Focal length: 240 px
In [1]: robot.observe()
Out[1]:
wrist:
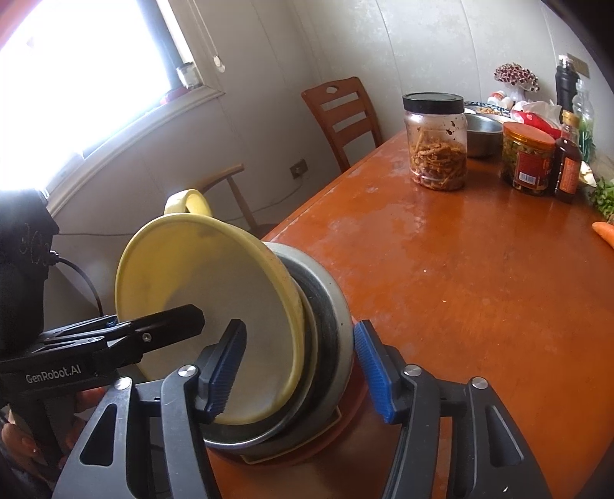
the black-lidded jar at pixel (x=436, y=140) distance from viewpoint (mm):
248
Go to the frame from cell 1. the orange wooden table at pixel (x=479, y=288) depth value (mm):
179
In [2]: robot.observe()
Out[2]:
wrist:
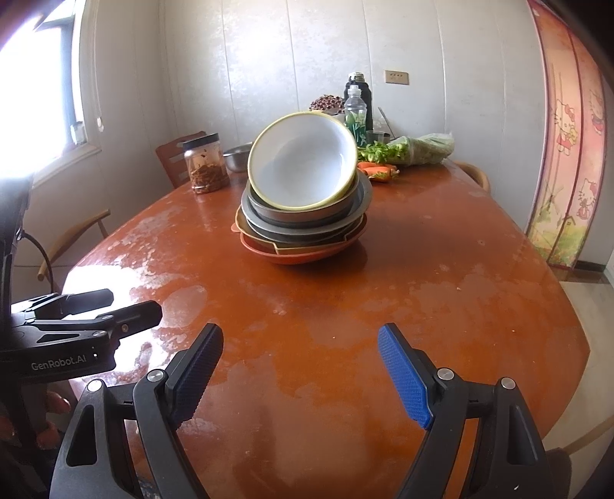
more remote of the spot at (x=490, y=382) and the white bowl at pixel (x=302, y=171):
white bowl at pixel (x=302, y=171)
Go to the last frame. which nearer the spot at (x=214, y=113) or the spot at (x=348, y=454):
spot at (x=348, y=454)
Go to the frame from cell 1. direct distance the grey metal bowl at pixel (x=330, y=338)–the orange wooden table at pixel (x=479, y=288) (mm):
169
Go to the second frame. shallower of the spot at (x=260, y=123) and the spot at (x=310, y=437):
spot at (x=310, y=437)
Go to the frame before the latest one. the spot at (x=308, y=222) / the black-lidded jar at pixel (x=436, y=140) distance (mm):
217
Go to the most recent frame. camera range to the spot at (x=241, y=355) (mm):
171
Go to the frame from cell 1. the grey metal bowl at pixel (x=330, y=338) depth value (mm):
114
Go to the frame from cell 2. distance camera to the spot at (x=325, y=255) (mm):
233
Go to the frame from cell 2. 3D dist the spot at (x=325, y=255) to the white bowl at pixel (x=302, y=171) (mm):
95
